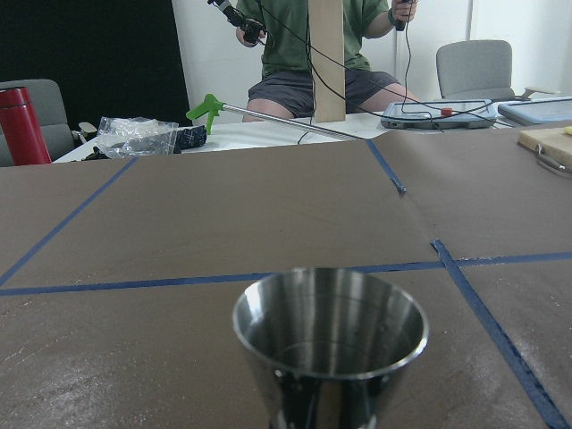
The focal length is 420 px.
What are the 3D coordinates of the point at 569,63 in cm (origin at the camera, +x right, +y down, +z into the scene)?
(172.2, -93.2, 251.0)

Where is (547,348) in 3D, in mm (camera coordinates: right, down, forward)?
(162, 81, 257)

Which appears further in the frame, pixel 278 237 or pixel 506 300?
pixel 278 237

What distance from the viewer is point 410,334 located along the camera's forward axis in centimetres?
18.8

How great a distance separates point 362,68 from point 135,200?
1358 millimetres

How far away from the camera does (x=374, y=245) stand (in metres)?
0.389

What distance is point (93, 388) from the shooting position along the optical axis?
25.9 cm

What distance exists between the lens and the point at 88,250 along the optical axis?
42.8cm

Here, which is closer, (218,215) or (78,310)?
(78,310)

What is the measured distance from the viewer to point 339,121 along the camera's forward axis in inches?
50.30

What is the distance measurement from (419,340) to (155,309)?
219 millimetres

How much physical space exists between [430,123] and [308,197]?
0.732 m

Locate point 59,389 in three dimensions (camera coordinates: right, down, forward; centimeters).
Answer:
(-14.3, 10.9, 26.1)

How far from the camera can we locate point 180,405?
242 millimetres

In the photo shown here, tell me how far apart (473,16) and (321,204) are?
8.003 feet

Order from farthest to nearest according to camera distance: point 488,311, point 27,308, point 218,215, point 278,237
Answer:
point 218,215 > point 278,237 > point 27,308 > point 488,311

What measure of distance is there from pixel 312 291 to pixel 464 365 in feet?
0.376

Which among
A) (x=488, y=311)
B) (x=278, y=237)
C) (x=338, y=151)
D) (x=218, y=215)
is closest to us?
(x=488, y=311)

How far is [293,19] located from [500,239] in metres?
1.425

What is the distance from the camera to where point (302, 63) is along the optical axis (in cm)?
160.2

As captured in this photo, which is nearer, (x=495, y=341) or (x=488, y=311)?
(x=495, y=341)

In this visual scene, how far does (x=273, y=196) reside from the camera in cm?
51.9

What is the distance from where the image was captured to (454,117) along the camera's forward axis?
109.1 cm
